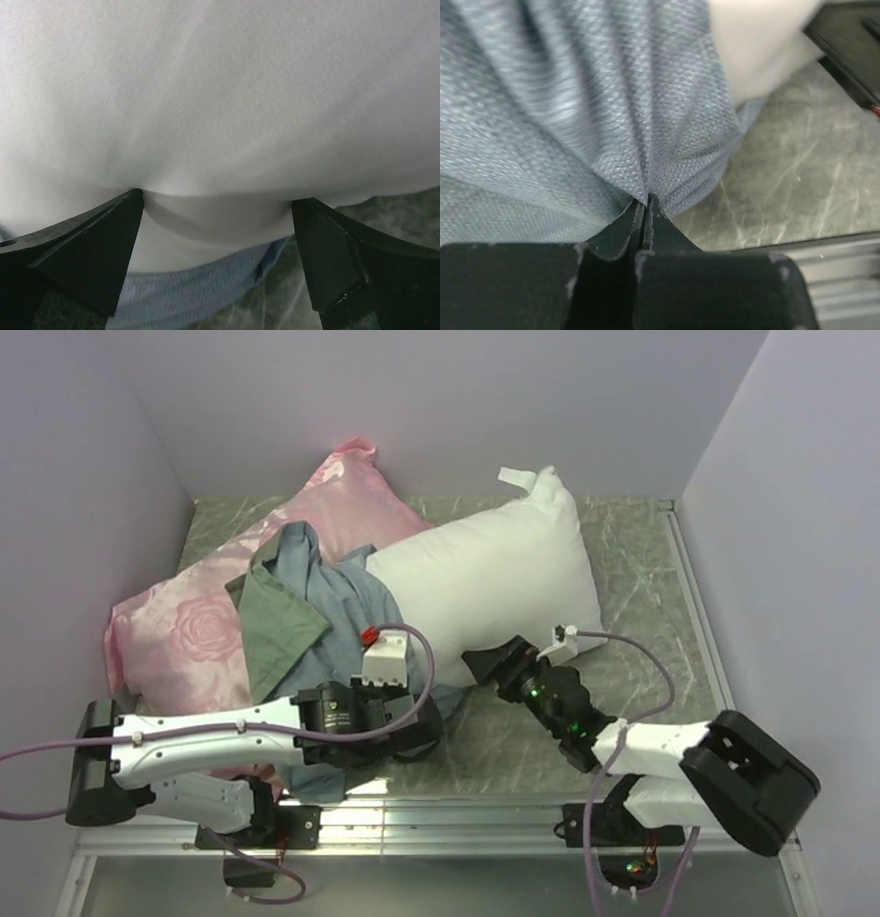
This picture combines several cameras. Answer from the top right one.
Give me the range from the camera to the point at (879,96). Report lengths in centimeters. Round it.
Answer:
15
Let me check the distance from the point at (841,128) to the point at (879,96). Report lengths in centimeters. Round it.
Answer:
19
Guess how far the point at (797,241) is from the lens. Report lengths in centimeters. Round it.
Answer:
32
